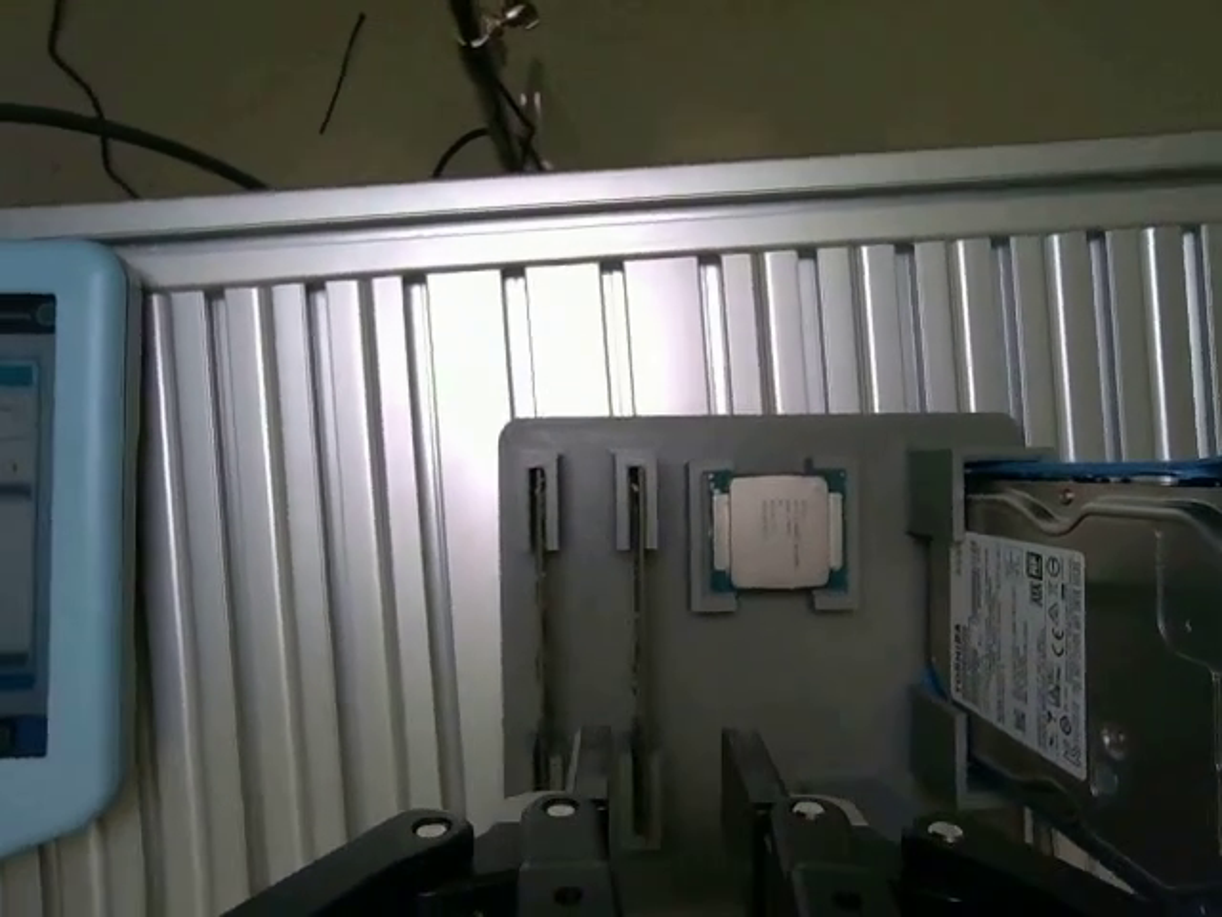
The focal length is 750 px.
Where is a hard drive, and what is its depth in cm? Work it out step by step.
Position in the image: (1039, 658)
Opposite edges: (1075, 467), (1075, 837)
Apparent size = 837 - 467 = 370 px
True size ~ 10.2 cm
Distance from the camera = focal length * true size / apparent size = 750 * 10.2 / 370 = 20.7 cm
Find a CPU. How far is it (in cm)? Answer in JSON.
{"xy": [779, 530], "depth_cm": 28.3}
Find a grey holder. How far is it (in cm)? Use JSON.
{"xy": [860, 726], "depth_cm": 29.6}
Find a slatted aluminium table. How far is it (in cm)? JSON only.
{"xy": [346, 574], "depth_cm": 30.2}
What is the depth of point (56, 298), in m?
0.27
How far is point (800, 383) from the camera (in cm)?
30.4
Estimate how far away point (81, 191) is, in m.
1.18
